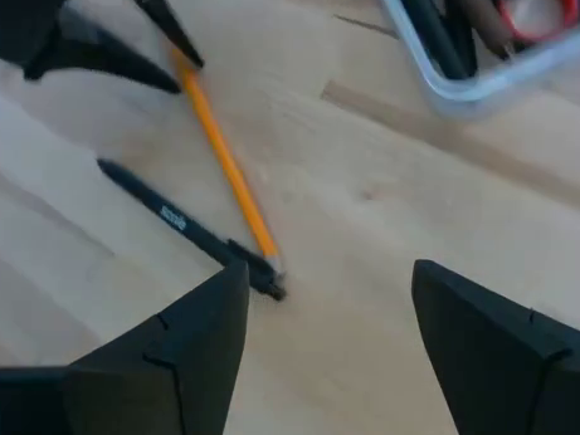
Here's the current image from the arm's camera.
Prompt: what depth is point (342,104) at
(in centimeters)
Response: Approximately 21.2 cm.

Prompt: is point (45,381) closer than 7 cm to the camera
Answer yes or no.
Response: yes

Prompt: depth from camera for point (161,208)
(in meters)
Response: Maybe 0.232 m.

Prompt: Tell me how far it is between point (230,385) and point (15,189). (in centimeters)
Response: I get 26.5 cm.

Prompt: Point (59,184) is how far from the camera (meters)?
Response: About 0.268 m from the camera.

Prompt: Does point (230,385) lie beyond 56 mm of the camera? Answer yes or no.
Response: yes

